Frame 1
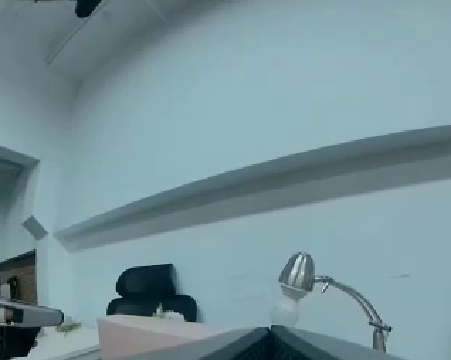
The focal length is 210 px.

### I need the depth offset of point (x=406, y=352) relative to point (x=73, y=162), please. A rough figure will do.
-49 in

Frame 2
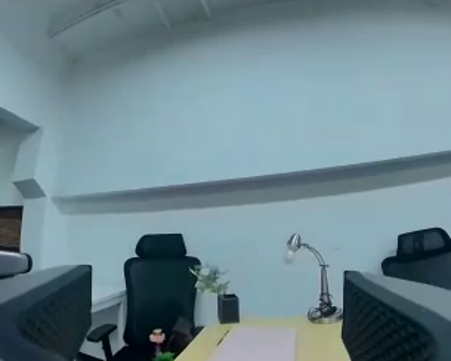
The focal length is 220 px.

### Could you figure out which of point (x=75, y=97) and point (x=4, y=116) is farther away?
point (x=75, y=97)

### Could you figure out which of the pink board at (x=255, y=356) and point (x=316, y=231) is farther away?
point (x=316, y=231)

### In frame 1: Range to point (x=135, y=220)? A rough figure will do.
50 in

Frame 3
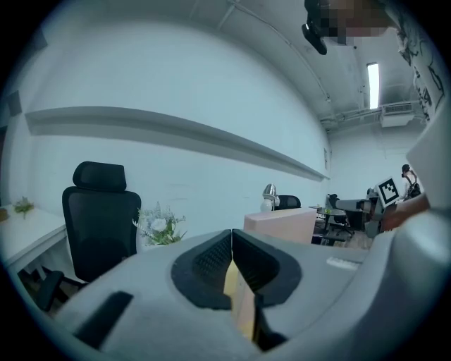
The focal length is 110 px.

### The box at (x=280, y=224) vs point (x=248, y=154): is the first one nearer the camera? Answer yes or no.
yes

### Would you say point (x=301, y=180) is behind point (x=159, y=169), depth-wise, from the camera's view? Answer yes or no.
yes

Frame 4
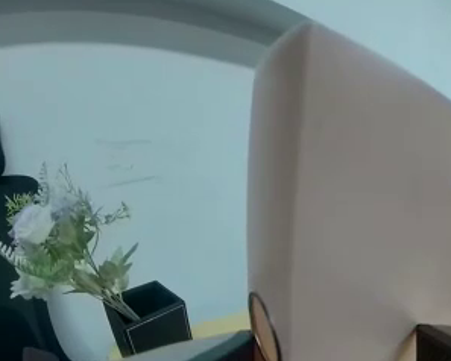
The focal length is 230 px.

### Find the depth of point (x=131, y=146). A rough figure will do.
27 in

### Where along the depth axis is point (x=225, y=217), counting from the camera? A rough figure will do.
30 in

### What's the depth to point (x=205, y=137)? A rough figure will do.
29 in

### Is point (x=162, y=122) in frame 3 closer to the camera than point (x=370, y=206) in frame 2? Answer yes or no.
yes

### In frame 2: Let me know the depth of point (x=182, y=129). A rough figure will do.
61 in

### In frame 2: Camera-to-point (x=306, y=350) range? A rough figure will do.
25 in

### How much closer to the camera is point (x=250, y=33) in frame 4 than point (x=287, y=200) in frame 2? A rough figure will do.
28 in

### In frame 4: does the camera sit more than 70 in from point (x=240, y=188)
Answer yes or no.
no

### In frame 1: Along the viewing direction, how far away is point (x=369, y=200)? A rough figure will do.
27 in

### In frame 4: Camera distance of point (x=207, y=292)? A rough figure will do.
30 in

